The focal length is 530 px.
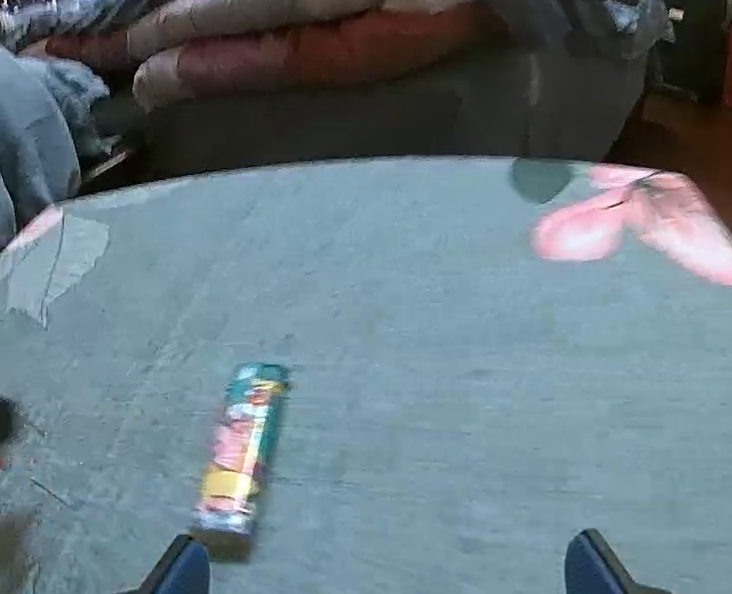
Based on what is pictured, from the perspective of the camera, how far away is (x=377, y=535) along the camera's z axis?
15.6 cm

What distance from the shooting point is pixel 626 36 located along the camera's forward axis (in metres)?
1.033

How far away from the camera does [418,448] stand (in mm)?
182

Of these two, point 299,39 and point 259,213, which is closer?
point 259,213

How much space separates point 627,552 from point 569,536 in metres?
0.020

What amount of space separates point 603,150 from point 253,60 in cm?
92.5

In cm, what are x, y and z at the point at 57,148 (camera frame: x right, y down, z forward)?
(-44.6, -23.7, 66.4)

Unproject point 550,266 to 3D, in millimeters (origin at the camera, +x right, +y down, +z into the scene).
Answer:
(94, -18, 263)

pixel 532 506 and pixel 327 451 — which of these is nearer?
pixel 532 506

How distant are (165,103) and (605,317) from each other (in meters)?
0.751

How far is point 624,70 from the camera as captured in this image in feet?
3.969

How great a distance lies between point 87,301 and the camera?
0.300 meters

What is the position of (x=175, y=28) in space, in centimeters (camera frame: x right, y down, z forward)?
(-28.5, -41.7, 69.5)

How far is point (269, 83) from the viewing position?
63.8 centimetres

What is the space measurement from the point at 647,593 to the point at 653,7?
74.75 inches

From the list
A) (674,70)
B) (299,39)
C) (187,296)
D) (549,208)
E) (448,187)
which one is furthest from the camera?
(674,70)

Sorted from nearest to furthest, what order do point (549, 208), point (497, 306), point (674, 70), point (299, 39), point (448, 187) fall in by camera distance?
point (497, 306) < point (549, 208) < point (448, 187) < point (299, 39) < point (674, 70)

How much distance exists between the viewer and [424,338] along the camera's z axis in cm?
22.9

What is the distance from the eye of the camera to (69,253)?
366 mm

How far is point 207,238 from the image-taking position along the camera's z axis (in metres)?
0.335

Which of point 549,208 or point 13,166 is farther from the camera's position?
point 13,166

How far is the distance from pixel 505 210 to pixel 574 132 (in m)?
0.720

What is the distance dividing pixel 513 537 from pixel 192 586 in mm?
101
